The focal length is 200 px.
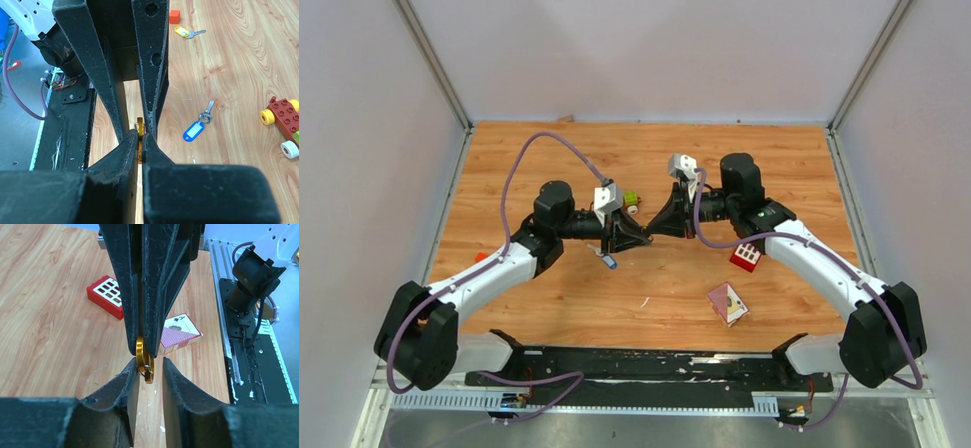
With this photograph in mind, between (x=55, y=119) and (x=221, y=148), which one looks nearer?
(x=221, y=148)

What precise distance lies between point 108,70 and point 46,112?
417 mm

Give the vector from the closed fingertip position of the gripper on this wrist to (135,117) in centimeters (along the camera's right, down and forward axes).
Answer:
(-2.4, -0.5, 28.5)

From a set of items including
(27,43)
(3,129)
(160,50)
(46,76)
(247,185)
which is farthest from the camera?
(27,43)

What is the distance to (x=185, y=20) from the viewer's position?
1.764ft

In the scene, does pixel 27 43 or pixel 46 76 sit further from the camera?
pixel 27 43

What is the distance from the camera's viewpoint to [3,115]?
0.526m

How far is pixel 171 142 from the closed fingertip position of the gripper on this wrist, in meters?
0.249

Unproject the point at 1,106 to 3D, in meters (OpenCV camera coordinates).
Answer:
(-0.405, -0.016, 0.544)

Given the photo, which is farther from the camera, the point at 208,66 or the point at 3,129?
the point at 3,129

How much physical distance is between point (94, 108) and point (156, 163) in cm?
41.4

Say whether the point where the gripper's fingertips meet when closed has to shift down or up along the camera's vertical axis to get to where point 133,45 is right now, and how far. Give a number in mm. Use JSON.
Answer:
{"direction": "up", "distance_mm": 69}

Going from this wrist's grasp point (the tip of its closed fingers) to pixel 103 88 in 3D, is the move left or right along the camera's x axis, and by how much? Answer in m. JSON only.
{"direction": "left", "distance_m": 0.027}

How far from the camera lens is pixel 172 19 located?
527mm

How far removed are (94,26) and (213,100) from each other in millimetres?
332

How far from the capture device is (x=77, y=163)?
41.5 cm

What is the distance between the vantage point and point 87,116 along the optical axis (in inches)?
18.22

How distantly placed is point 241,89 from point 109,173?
394 millimetres

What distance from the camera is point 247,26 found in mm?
477

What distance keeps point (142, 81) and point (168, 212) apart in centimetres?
12.1

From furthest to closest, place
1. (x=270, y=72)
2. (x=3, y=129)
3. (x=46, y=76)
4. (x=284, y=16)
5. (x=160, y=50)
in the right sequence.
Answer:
(x=46, y=76), (x=3, y=129), (x=284, y=16), (x=270, y=72), (x=160, y=50)

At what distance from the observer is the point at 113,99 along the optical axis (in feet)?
0.482

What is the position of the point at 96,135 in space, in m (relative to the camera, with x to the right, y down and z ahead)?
(-0.116, 0.050, 0.437)

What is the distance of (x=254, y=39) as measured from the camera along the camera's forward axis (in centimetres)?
45.5

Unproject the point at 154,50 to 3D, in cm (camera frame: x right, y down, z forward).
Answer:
(0.3, -4.0, 13.1)

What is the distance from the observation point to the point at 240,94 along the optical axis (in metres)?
0.402

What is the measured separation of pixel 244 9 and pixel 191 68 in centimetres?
22.6
